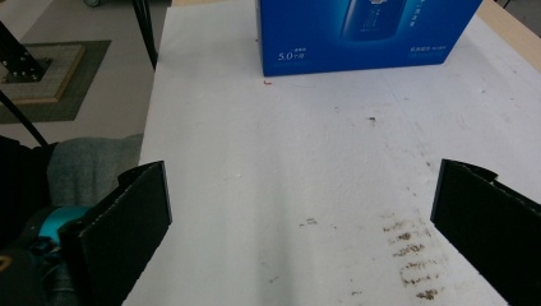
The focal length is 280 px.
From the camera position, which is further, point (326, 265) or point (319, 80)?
point (319, 80)

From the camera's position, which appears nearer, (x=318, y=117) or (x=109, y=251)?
(x=109, y=251)

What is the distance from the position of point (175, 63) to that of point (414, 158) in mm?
324

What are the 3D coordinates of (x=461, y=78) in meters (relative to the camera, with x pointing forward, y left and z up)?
(0.354, -0.246, 0.095)

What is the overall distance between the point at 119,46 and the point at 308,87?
1.571m

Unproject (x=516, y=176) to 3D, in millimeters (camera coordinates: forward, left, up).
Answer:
(270, -242, -24)

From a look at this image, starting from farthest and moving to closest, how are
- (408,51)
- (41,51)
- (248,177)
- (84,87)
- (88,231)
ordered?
(41,51) > (84,87) > (408,51) > (248,177) > (88,231)

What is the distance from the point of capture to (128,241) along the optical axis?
0.071 metres

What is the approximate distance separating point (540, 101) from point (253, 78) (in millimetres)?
348

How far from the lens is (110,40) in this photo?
5.185 feet

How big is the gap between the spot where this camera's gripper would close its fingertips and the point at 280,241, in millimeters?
143

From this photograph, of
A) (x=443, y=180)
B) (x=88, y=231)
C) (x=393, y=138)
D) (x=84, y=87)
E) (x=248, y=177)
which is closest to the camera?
(x=88, y=231)

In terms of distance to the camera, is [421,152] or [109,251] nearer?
[109,251]

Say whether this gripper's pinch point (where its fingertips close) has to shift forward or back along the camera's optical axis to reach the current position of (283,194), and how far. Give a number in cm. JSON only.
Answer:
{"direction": "forward", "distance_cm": 15.1}

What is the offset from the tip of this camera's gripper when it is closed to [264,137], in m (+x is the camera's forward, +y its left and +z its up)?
(0.191, 0.015, 0.023)

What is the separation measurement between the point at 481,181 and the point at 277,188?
202 mm

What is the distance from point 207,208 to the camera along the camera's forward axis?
257 millimetres

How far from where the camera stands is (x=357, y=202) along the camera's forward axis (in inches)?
10.14

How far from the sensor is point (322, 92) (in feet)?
1.124

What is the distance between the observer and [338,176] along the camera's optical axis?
27.4 centimetres

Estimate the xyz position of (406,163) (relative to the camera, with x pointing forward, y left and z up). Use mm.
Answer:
(281, -139, -12)

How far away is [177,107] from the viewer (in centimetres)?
33.4

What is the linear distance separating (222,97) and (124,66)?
4.414 ft

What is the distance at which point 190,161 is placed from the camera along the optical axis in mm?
287

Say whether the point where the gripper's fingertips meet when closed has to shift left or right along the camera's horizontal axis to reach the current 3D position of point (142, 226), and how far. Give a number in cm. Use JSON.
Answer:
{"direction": "left", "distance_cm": 4.5}

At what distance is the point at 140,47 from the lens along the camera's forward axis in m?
1.527

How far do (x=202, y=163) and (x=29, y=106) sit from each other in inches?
56.79
